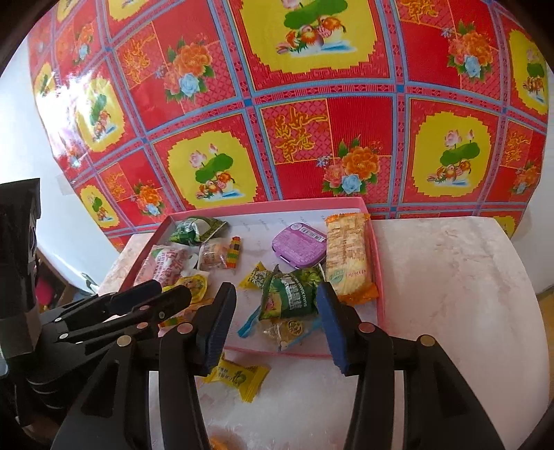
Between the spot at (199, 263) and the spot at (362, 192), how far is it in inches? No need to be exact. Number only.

8

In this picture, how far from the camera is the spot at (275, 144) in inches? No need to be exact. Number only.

8

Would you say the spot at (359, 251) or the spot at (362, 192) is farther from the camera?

spot at (362, 192)

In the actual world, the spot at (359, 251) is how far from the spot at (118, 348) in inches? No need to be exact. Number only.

7

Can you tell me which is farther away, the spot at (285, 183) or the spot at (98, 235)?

spot at (98, 235)

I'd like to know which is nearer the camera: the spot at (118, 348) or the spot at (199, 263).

spot at (118, 348)

